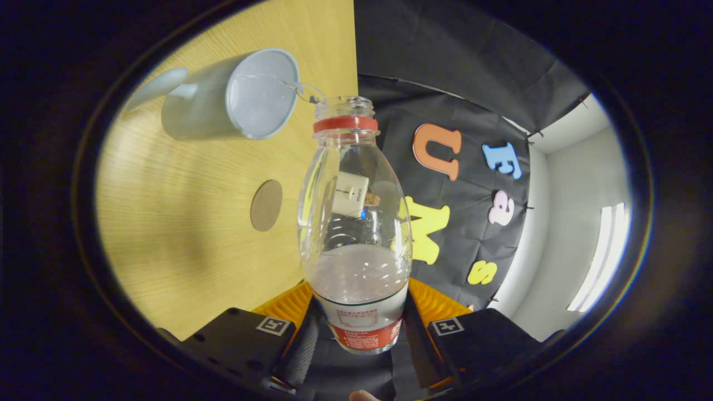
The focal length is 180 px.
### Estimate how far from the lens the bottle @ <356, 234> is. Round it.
0.08 m

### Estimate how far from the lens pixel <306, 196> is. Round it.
0.09 m

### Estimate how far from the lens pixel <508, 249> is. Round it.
0.99 m

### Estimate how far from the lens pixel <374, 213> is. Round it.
0.08 m

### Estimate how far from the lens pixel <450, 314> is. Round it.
0.08 m

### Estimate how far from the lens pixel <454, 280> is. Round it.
0.92 m

